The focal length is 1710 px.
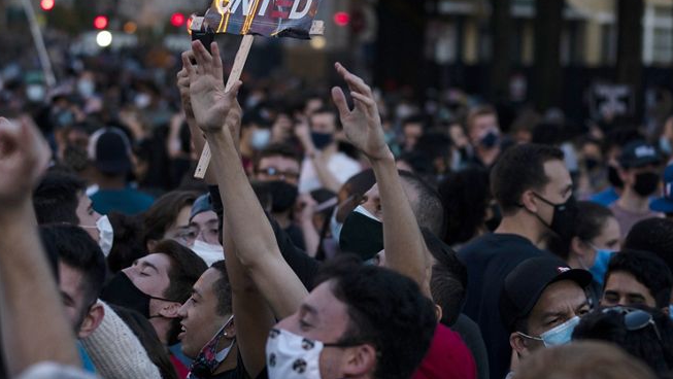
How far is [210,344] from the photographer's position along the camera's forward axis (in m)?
5.79

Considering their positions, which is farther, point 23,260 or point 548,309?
point 548,309

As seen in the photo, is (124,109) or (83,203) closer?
(83,203)

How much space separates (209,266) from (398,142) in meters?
10.8

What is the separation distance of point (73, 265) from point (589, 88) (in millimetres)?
38736

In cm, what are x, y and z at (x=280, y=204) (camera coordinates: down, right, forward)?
(8, -32, 968)

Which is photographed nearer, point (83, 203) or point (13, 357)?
point (13, 357)

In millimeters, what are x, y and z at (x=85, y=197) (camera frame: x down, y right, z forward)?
(35, -1134, 7684)

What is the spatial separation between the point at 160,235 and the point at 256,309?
11.2 feet

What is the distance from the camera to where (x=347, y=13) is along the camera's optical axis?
66.2 metres

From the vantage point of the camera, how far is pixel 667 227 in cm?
818

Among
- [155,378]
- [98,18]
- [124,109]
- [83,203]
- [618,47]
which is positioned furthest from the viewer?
[98,18]

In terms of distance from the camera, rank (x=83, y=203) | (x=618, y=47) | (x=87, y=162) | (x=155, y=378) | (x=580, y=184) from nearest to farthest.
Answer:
(x=155, y=378) < (x=83, y=203) < (x=87, y=162) < (x=580, y=184) < (x=618, y=47)

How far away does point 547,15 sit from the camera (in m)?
33.9

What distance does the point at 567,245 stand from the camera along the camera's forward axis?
27.3 feet

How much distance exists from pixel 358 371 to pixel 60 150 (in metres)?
11.2

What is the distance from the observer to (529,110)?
71.4 feet

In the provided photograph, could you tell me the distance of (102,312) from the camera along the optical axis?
4.70 metres

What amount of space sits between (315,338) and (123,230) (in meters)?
4.67

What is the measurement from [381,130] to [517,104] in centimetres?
3203

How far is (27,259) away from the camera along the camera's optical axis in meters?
3.21

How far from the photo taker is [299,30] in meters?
6.21

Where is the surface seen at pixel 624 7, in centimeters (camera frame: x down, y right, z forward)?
(-342, 539, 3219)
